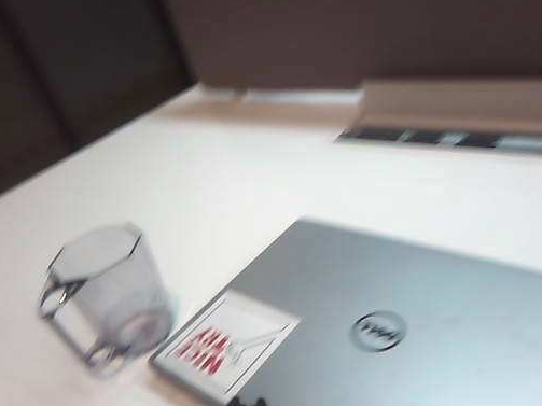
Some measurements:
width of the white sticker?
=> 0.094 m
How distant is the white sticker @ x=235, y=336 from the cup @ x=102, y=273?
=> 0.120 m
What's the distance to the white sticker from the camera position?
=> 0.417 m
